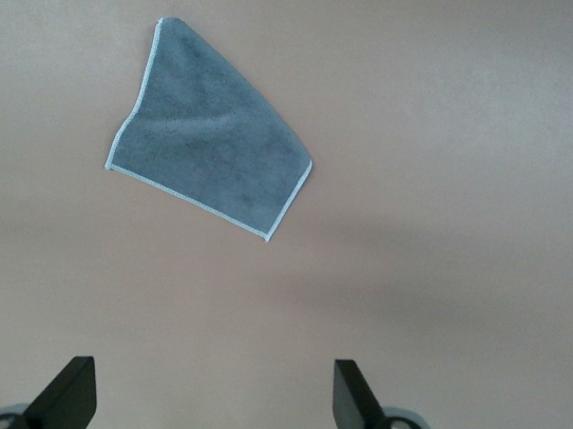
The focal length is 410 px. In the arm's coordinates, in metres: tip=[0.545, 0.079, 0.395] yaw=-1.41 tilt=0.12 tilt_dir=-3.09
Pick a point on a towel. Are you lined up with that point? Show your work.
Towel: pixel (206, 139)
Going straight down, the gripper lands at: (237, 196)
Error right in the image ≈ -0.039 m
Error up in the image ≈ 0.075 m
Image right, in the arm's axes = (cos(yaw), sin(yaw)) = (cos(-1.41), sin(-1.41)) = (0.160, -0.987)
Image up, in the arm's axes = (-sin(yaw), cos(yaw)) = (0.987, 0.160)
Move = error right * image right + error up * image up = -0.039 * (0.160, -0.987) + 0.075 * (0.987, 0.160) = (0.068, 0.050) m
Goal = tip + move = (0.545, 0.079) + (0.068, 0.050) = (0.613, 0.129) m
Length of the move = sqrt(0.068^2 + 0.050^2) = 0.084 m
Lined up (within 0.02 m)? 0.084 >= 0.02, so no
